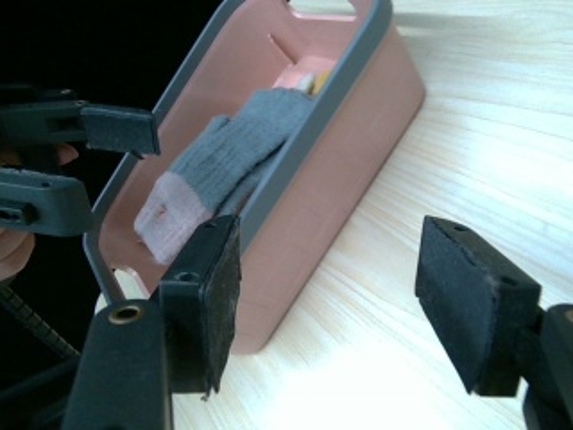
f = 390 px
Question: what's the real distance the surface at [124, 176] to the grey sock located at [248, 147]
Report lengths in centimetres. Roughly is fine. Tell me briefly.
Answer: Roughly 15 cm.

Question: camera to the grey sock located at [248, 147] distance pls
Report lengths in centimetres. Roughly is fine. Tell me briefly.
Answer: It's roughly 26 cm from the lens.

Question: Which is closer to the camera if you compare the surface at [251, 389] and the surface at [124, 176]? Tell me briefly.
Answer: The surface at [251, 389] is closer.

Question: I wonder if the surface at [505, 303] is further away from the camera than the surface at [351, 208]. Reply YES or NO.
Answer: NO

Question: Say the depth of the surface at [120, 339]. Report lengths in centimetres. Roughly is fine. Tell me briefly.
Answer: Depth: 6 cm.

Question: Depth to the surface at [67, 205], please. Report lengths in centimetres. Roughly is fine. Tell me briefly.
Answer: 14 cm, roughly.

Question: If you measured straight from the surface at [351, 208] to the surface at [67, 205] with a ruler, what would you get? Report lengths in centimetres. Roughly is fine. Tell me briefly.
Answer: 18 cm or so.

